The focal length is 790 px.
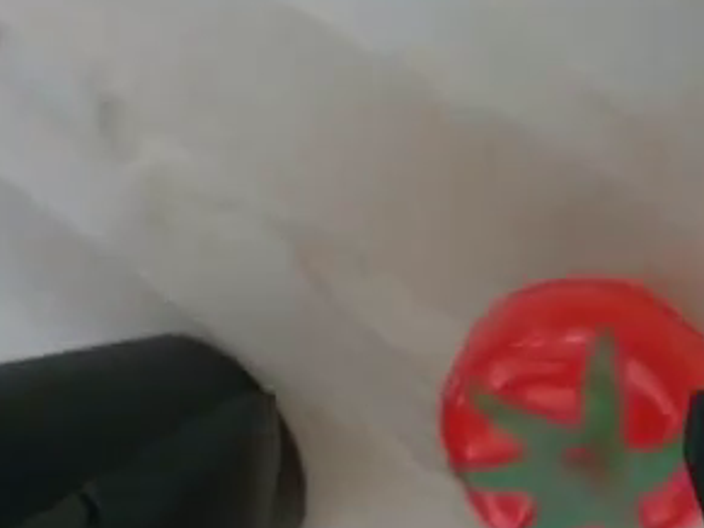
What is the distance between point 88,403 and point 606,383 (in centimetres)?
11.7

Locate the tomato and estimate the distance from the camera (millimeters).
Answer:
(581, 422), 130 millimeters

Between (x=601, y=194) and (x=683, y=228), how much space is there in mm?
18

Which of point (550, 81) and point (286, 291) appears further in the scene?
point (286, 291)

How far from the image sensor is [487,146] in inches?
6.88

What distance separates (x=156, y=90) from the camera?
0.739 feet

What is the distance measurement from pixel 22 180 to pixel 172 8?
3.52 inches

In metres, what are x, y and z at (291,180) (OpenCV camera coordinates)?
(-0.015, -0.021, 0.207)

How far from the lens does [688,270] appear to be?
156 millimetres

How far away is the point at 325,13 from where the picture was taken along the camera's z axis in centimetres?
18.9

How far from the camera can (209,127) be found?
0.218 m

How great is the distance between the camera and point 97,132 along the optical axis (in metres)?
0.242

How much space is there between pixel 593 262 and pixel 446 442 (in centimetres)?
5.3

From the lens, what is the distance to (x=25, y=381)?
184 mm

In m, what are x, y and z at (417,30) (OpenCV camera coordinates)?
(0.015, -0.052, 0.178)

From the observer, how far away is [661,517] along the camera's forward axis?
131 millimetres

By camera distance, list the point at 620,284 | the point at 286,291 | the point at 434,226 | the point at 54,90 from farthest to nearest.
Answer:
the point at 54,90 > the point at 286,291 > the point at 434,226 > the point at 620,284
